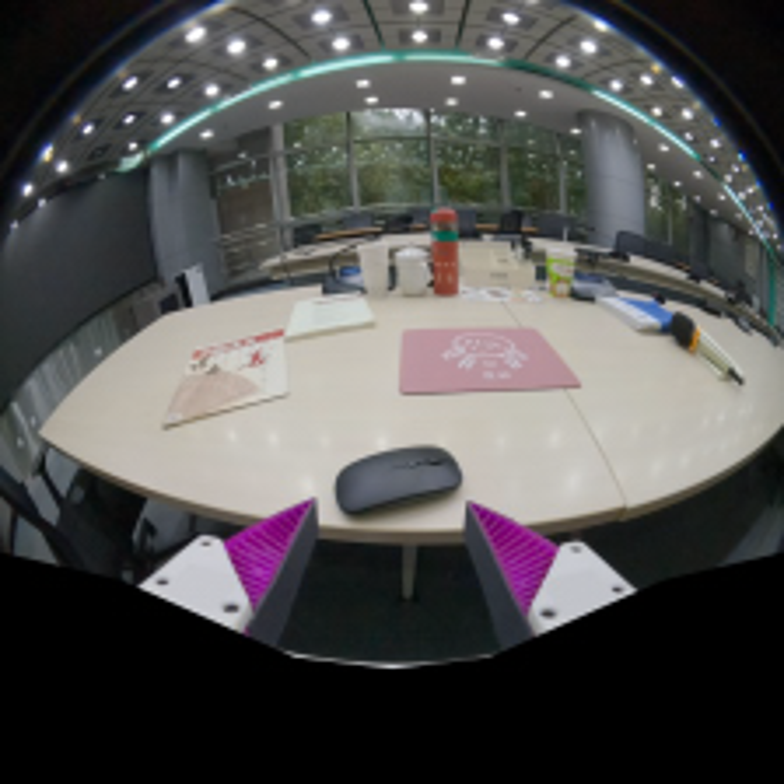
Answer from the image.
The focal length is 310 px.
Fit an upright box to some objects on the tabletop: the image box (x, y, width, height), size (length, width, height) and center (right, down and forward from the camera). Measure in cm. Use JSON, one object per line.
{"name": "black computer mouse", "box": [336, 444, 126, 70], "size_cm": [10.6, 5.3, 2.1], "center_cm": [0.6, 7.9, 26.1]}

